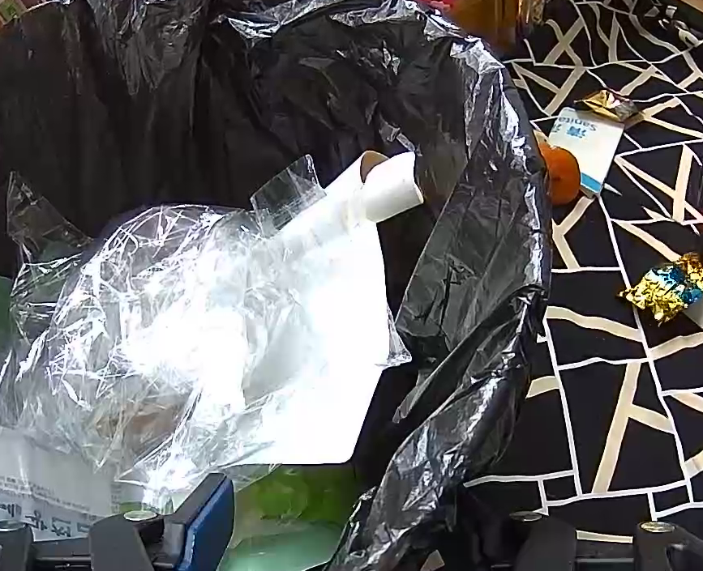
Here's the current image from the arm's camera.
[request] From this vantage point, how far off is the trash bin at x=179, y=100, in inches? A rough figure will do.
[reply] 10
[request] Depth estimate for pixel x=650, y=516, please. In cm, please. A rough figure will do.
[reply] 29
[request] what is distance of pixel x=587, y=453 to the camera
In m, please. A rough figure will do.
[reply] 0.32
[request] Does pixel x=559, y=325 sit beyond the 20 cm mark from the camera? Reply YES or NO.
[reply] YES.
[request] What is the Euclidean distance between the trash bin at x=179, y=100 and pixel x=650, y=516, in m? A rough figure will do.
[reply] 0.31
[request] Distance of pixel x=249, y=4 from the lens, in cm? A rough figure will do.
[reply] 21
